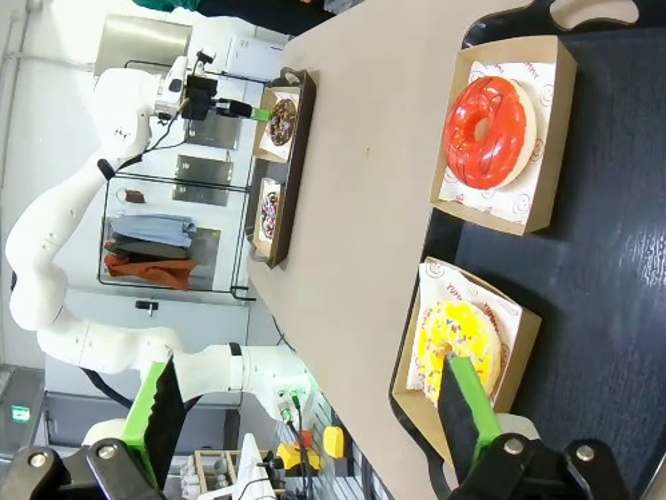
1. What distance separates the spot at pixel (295, 463) from the camera?
100.7 cm
2. What's the depth of the spot at pixel (397, 292) in this frame?
53.5 cm
3. Depth estimate for the spot at pixel (32, 167), please.
361.7 cm
4. Is the spot at pixel (162, 441) further back in the scene than the spot at pixel (95, 408)?
no
5. The spot at pixel (259, 30) or the spot at pixel (433, 395): which one is farther away from the camera?
the spot at pixel (259, 30)
